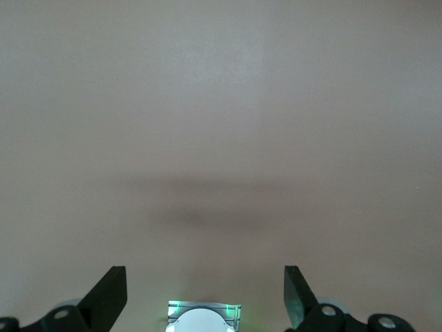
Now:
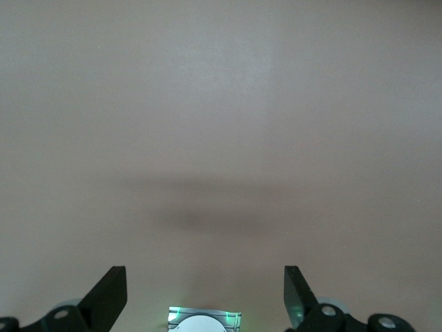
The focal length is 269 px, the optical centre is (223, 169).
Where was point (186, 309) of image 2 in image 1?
[185, 303]
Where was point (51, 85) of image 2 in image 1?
[41, 80]
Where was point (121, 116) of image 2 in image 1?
[113, 110]
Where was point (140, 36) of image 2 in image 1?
[129, 27]
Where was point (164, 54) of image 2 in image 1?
[154, 46]
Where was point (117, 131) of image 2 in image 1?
[109, 125]
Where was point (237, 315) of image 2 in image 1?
[237, 307]
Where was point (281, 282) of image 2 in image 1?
[280, 274]
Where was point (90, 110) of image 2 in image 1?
[81, 104]
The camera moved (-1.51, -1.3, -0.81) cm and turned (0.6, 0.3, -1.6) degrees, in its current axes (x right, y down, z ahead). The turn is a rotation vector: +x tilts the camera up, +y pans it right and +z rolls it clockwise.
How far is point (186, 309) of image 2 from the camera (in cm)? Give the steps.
In image 1: (185, 303)
Lens distortion: small
Corrected for the turn = (185, 303) rotated by (-0.6, -0.3, 1.6) degrees = (180, 305)
Disparity in x = 180 - 186 = -6 px, too small to triangulate
Estimated depth: about 72.4 cm
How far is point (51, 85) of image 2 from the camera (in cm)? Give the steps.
In image 1: (41, 80)
Lens distortion: small
Corrected for the turn = (41, 80) rotated by (-0.6, -0.3, 1.6) degrees = (42, 78)
Disparity in x = 42 - 51 = -9 px, too small to triangulate
Estimated depth: about 59.3 cm
